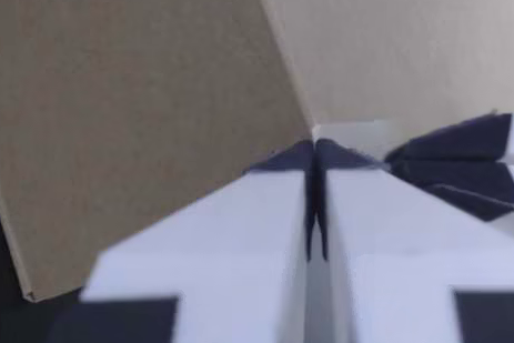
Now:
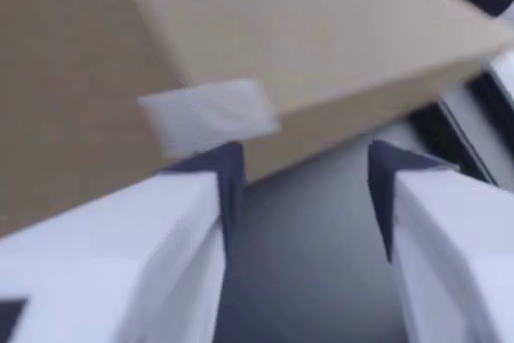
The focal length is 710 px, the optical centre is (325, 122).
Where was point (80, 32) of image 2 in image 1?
[182, 36]
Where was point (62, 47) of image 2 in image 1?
[156, 47]
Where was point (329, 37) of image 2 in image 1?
[426, 86]
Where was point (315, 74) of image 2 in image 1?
[414, 127]
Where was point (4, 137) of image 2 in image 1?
[59, 131]
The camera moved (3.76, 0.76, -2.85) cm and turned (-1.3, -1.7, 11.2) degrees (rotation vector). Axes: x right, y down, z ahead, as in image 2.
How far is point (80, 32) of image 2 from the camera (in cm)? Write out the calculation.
In image 1: (182, 36)
Lens distortion: small
Corrected for the turn = (182, 36) rotated by (1.3, 1.7, -11.2) degrees = (188, 48)
Parallax in x = 188 - 80 = 108 px
Pixels from centre = 188 - 325 = -137 px
Depth = (focal length × move right - pixels from centre × move ahead) / parallax = (710 × 3.76 - (-137) × (-2.85)) / 108 = (2669.6 - 390.45) / 108 = 2279.15 / 108 = 21.1 cm
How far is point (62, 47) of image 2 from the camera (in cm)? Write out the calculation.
In image 1: (156, 47)
Lens distortion: small
Corrected for the turn = (156, 47) rotated by (1.3, 1.7, -11.2) degrees = (165, 63)
Parallax in x = 165 - 62 = 103 px
Pixels from centre = 165 - 325 = -160 px
Depth = (focal length × move right - pixels from centre × move ahead) / parallax = (710 × 3.76 - (-160) × (-2.85)) / 103 = (2669.6 - 456) / 103 = 2213.6 / 103 = 21.5 cm
